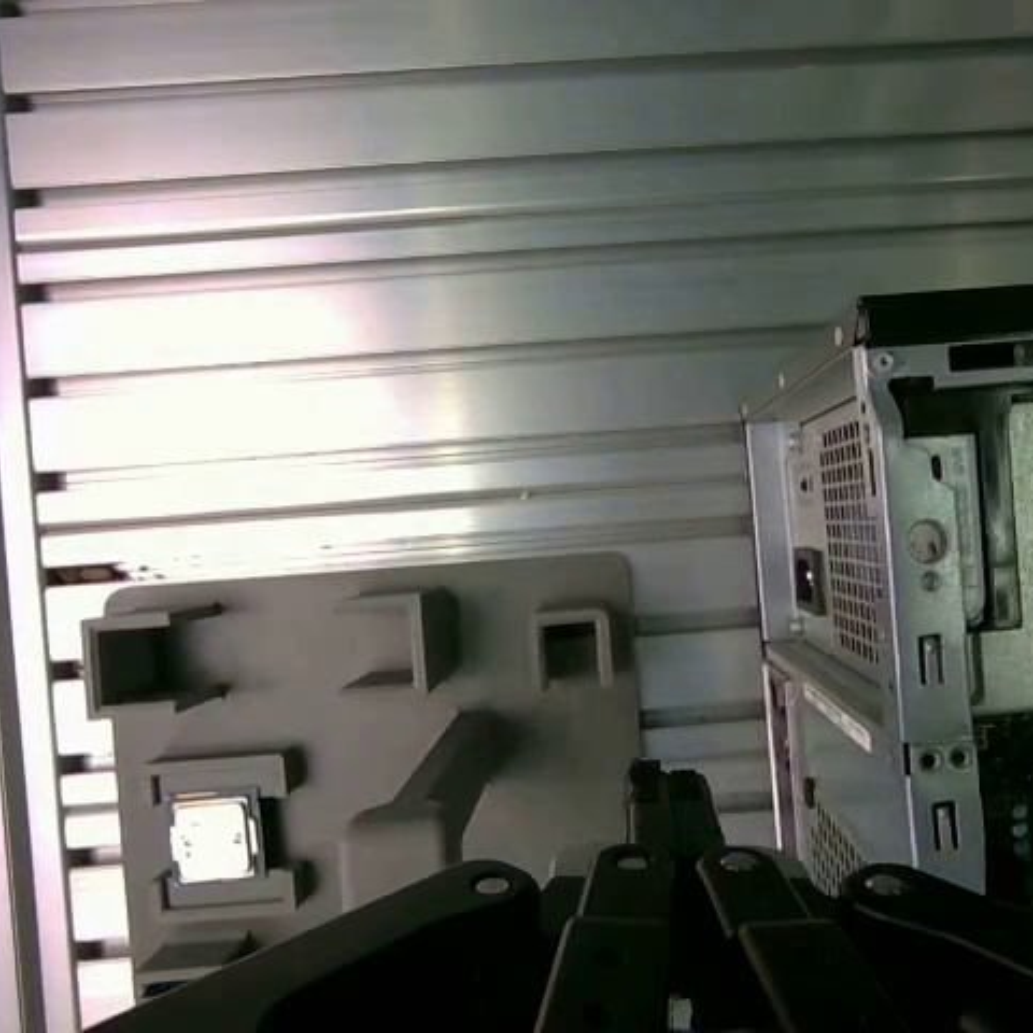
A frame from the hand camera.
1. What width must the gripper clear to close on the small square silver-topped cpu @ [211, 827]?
3.4 cm
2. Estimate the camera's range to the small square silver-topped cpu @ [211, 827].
34.1 cm
